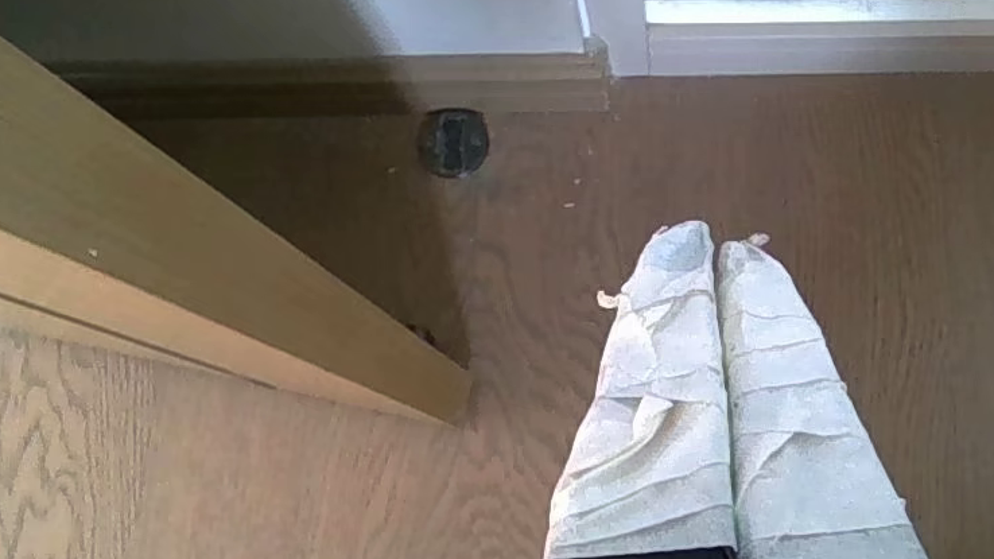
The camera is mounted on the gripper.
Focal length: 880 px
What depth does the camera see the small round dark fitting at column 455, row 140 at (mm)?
762 mm.

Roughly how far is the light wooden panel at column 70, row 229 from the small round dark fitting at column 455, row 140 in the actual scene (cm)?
52.8 cm.

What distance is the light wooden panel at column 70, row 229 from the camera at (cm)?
24.7 cm.

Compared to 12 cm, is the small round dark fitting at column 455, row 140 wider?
No.

